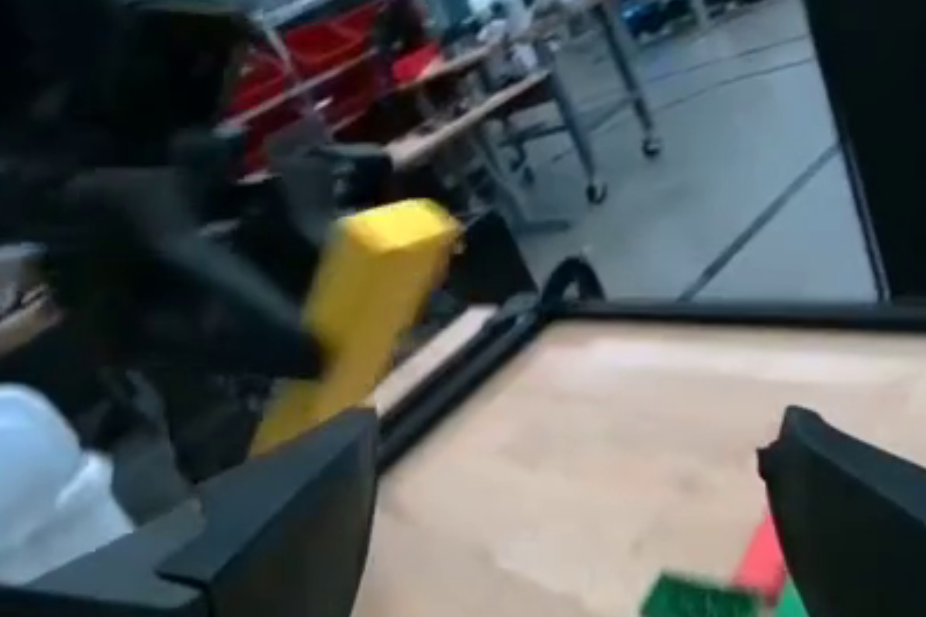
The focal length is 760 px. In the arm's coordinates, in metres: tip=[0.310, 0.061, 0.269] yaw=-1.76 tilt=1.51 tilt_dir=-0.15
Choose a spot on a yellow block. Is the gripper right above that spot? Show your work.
Yellow block: at (361, 301)
Going straight down, the gripper lands: below the picture
Gap right in the picture ≈ -0.051 m
Gap up in the picture ≈ 0.083 m
Picture right, in the arm's axes = (cos(yaw), sin(yaw)) = (cos(-1.76), sin(-1.76)) = (-0.188, -0.982)
Picture up, in the arm's axes = (-sin(yaw), cos(yaw)) = (0.982, -0.188)
Move = gap right × picture right + gap up × picture up = -0.051 × (-0.188, -0.982) + 0.083 × (0.982, -0.188) = (0.091, 0.034) m
Goal = tip + move = (0.310, 0.061) + (0.091, 0.034) = (0.401, 0.095) m
Length of the move = √(0.091² + 0.034²) = 0.097 m
Lined up (within 0.02 m)? 0.097 ≥ 0.02, so no
